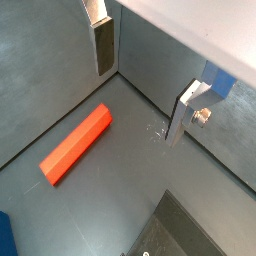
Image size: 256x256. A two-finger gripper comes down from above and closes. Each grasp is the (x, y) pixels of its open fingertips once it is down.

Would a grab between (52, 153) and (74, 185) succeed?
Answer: No

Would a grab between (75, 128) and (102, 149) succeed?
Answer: Yes

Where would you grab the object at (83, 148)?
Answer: [[72, 130], [85, 172]]

